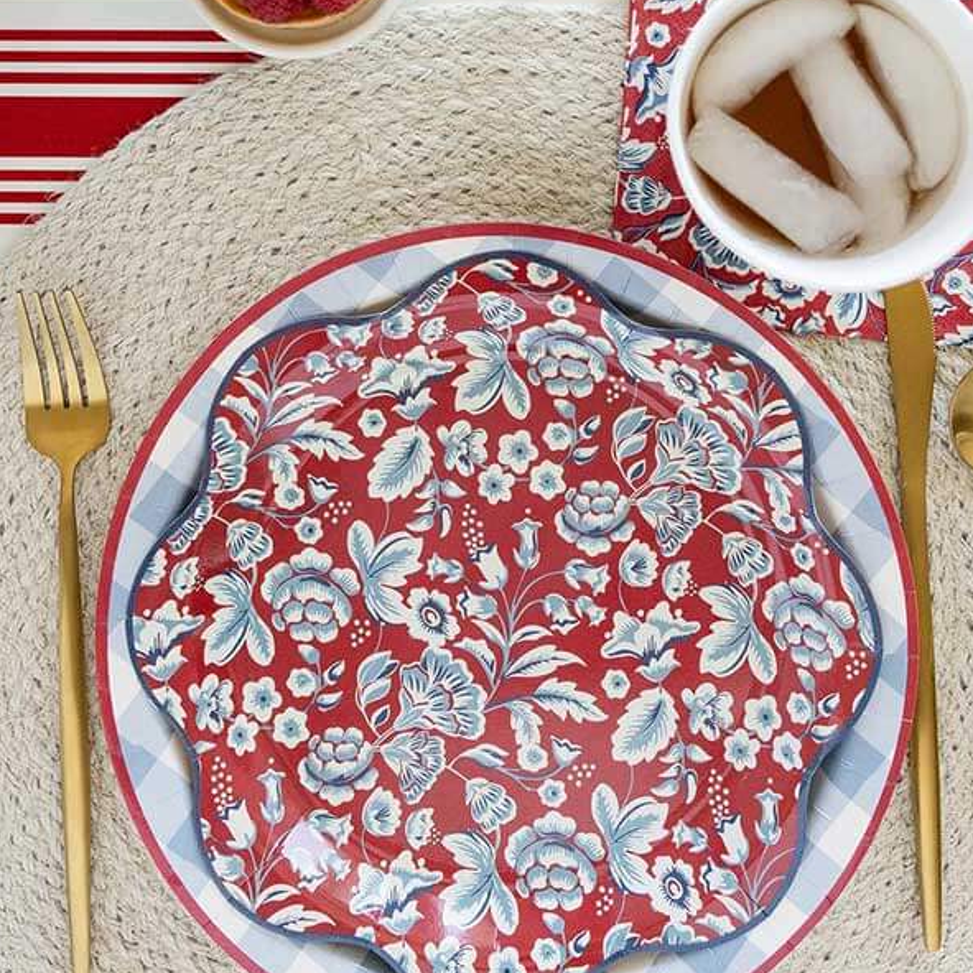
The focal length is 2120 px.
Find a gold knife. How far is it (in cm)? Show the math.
Pixel: (914, 526)
Edge pixels: (909, 283), (934, 950)
Size in pixels = sqrt((934 - 909)**2 + (950 - 283)**2) = 667 px
Real size ~ 20.5 cm
Distance = focal length * real size / size in pixels = 2120 * 20.5 / 667 = 65.2 cm
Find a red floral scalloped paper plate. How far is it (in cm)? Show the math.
Pixel: (504, 636)
Edge pixels: (412, 300), (596, 965)
Size in pixels = sqrt((596 - 412)**2 + (965 - 300)**2) = 690 px
Real size ~ 21.3 cm
Distance = focal length * real size / size in pixels = 2120 * 21.3 / 690 = 65.4 cm
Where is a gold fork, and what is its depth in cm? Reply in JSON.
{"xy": [68, 443], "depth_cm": 64.6}
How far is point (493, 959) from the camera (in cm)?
65.2
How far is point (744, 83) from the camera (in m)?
0.60
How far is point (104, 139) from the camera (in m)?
0.66
